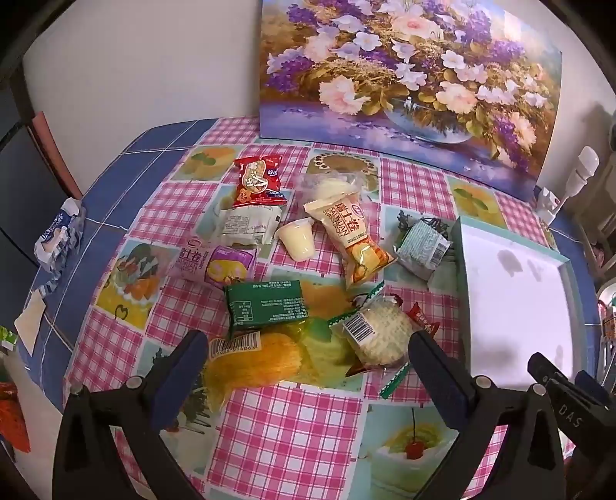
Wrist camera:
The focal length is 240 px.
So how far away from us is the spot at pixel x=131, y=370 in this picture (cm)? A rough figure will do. 20
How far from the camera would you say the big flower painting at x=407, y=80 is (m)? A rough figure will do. 0.28
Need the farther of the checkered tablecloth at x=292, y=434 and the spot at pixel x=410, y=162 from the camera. spot at pixel x=410, y=162
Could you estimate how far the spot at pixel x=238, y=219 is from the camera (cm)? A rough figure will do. 28
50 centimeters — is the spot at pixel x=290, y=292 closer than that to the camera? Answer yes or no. Yes
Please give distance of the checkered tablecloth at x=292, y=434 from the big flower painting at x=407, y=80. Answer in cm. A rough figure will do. 51
